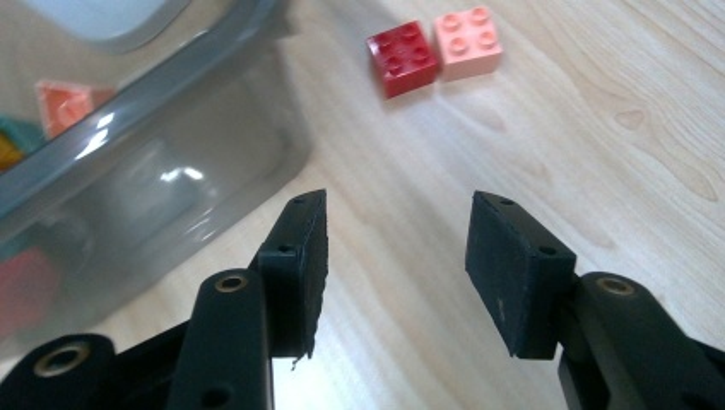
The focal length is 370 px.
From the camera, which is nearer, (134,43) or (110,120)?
(110,120)

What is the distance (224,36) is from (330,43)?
157mm

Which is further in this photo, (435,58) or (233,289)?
(435,58)

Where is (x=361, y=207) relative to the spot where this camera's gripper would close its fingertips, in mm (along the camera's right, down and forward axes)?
(-9, -5, 97)

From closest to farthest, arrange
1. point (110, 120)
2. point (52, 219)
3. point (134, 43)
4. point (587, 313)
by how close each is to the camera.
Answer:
point (587, 313) < point (110, 120) < point (52, 219) < point (134, 43)

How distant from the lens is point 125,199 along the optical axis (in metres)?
0.22

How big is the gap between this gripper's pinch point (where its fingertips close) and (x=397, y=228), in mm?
93

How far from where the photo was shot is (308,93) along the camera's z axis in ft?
0.76

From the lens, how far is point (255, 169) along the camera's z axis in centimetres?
22.1

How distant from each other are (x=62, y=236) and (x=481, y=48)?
0.808 feet

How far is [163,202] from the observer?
8.68 inches

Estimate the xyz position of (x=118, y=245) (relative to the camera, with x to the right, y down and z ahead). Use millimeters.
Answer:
(-143, 24, 217)

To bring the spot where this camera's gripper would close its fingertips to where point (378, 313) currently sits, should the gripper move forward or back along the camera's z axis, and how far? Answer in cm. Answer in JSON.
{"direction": "forward", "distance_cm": 8.3}

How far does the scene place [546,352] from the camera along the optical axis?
77 millimetres

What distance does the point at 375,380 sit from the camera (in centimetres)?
18.7

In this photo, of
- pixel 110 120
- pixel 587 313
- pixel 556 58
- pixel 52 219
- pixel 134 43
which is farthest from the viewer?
pixel 134 43

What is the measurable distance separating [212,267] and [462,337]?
0.14 metres

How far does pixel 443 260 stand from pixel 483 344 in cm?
4.6

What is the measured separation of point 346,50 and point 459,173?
0.349 feet

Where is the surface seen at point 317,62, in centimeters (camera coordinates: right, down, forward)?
(-2.8, -9.0, 23.5)

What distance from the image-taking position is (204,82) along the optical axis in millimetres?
92

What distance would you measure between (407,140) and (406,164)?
0.01 metres

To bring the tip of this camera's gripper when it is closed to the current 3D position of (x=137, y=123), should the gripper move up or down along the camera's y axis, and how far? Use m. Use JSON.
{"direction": "up", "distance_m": 0.026}

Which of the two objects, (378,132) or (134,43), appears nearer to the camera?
(378,132)

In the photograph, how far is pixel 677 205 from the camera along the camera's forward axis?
0.631 feet

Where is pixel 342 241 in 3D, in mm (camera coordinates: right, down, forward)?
(-11, 21, 206)

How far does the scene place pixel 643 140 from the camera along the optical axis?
0.20 m
